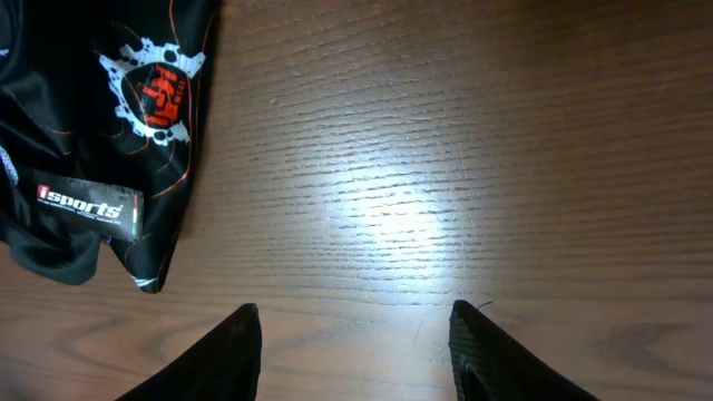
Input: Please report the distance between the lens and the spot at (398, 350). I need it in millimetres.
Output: Its depth is about 234 mm.
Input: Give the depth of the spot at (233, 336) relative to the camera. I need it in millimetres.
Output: About 75 mm from the camera.
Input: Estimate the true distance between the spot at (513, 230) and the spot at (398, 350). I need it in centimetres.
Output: That's roughly 11.3 cm.
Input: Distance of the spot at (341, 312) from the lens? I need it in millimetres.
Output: 226 mm or so.
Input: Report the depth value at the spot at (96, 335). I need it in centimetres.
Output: I'd estimate 29.7 cm.
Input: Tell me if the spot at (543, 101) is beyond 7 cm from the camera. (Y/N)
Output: Y
